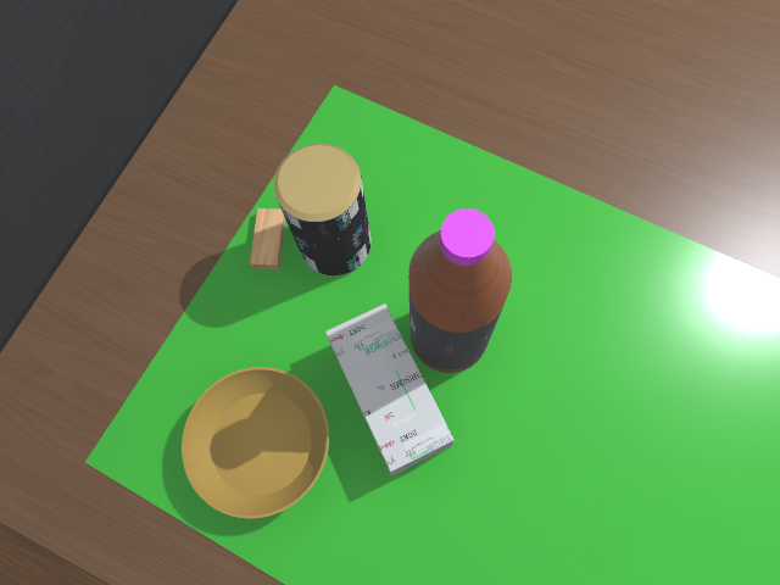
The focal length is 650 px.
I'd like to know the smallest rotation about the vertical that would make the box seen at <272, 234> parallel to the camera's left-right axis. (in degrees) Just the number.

86

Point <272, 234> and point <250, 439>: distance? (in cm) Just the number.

18.3

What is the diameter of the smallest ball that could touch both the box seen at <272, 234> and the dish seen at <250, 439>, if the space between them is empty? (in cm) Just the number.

9.8

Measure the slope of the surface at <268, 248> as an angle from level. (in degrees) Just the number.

0

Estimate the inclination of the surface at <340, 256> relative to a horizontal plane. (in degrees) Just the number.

90

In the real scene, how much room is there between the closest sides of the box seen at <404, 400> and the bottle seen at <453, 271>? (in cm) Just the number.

0.8

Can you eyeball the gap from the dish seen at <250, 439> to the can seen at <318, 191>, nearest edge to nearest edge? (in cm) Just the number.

9.7

